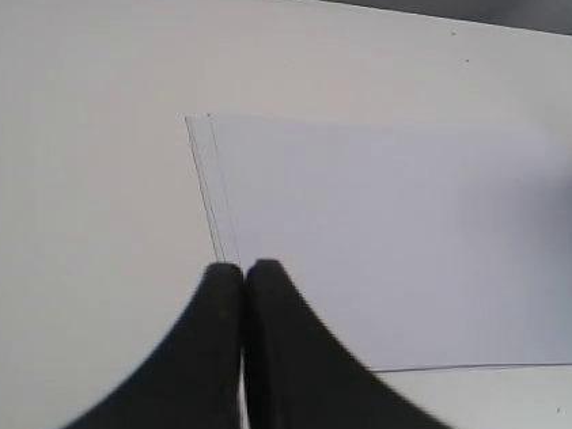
From the viewpoint of this photo, the surface at column 491, row 397 is 14.5 inches away.
From the viewpoint of this photo, the surface at column 188, row 121 is 18.7 inches away.
From the viewpoint of this photo, the surface at column 439, row 64 is 25.0 inches away.
From the viewpoint of this photo, the surface at column 324, row 208 is 17.4 inches away.
From the viewpoint of this photo, the surface at column 219, row 159 is 17.8 inches away.
From the viewpoint of this photo, the surface at column 175, row 405 is 2.8 inches away.
In camera coordinates, the surface at column 453, row 223 has a depth of 18.3 inches.
